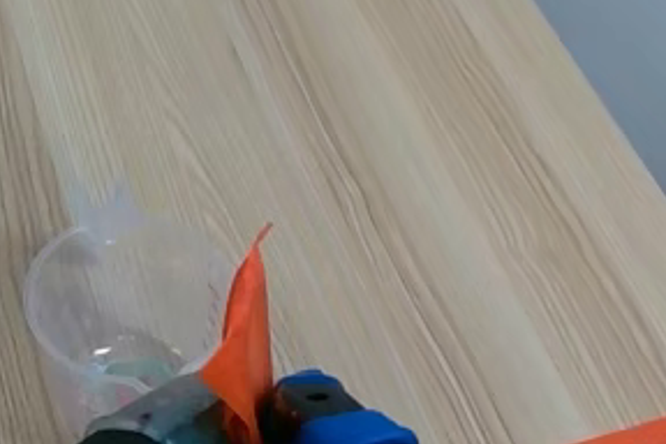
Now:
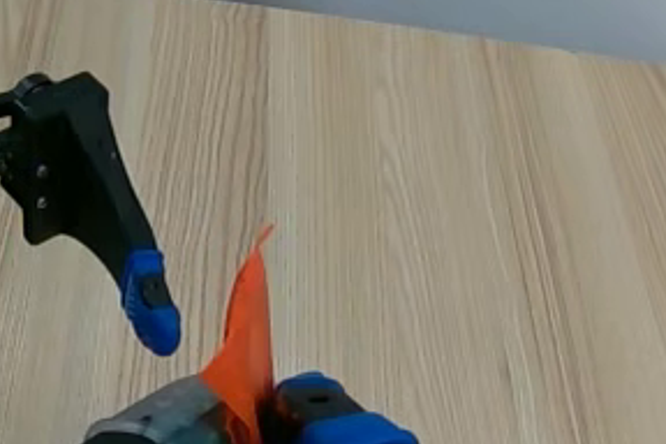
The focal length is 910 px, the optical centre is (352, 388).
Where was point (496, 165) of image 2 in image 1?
out of view
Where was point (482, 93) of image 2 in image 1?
out of view
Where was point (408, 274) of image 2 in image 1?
out of view
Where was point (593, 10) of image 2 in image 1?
out of view
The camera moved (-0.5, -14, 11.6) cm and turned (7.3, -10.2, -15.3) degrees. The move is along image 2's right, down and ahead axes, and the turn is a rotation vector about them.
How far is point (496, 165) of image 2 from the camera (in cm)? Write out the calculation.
In image 1: out of view, so can't triangulate
Estimated depth ≈ 62.5 cm
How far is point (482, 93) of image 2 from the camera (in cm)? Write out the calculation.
In image 1: out of view, so can't triangulate
Estimated depth ≈ 66.6 cm
